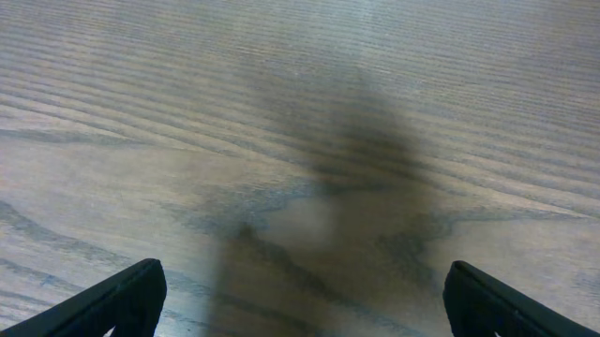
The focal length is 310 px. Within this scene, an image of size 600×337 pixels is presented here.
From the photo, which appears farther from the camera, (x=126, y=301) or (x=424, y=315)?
(x=424, y=315)

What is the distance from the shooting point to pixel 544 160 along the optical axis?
6.97 inches

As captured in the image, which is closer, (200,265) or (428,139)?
(200,265)

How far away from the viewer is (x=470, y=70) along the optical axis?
0.200 metres

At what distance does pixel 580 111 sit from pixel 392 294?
16.6cm

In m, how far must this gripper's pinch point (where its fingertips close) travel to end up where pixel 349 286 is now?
0.070

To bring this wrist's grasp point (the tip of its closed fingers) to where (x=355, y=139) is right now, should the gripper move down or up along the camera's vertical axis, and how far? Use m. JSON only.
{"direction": "up", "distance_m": 0.052}

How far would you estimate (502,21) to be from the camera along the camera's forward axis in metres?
0.215

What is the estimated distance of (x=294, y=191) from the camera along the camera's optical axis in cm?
17.3

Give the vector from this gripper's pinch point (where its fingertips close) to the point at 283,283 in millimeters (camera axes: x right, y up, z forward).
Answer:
(-9, -25, 61)

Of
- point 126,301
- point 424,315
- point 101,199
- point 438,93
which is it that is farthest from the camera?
point 438,93

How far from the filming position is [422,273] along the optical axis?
0.156 m

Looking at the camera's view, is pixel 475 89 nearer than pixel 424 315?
No

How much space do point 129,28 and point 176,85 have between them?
0.065 metres

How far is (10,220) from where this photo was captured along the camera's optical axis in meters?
0.170

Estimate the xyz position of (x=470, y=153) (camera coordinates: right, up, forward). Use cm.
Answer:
(9.9, 0.9, 17.9)

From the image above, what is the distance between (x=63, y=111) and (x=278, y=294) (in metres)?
0.178

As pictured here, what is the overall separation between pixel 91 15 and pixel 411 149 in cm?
24.6

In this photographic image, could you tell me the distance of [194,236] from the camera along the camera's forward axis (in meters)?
0.165

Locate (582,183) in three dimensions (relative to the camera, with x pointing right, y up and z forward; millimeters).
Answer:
(160, -8, 172)

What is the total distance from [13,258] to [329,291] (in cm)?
17.0

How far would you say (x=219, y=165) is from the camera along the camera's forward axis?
179 millimetres

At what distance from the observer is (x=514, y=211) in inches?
6.57

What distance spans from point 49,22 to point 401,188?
0.895 ft

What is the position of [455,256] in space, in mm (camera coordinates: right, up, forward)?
(80, -46, 159)

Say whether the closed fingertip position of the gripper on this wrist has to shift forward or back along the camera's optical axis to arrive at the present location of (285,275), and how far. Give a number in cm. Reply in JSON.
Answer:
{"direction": "forward", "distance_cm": 6.2}

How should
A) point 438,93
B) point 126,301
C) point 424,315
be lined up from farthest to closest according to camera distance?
point 438,93 > point 424,315 > point 126,301
